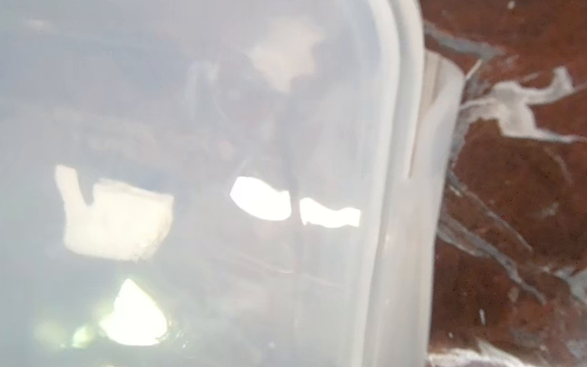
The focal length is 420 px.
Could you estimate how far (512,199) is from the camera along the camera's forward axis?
0.079 meters

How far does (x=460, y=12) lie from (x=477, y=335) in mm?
69

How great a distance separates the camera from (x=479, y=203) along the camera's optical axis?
8.3 cm

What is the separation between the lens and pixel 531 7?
6.5 cm

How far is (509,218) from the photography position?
0.265 feet

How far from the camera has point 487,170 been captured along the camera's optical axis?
0.262 ft

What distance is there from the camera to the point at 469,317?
95mm

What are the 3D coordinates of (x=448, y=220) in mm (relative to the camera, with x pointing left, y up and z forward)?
(-35, -8, 89)

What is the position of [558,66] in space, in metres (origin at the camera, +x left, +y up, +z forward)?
(-0.047, 0.019, 0.065)

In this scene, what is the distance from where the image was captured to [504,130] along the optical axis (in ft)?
0.246

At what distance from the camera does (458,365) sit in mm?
102

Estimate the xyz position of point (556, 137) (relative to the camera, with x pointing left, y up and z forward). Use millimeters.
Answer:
(-49, 8, 70)

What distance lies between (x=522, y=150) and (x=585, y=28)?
0.023m

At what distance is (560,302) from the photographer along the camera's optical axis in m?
0.081

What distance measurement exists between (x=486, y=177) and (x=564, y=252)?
0.021 meters
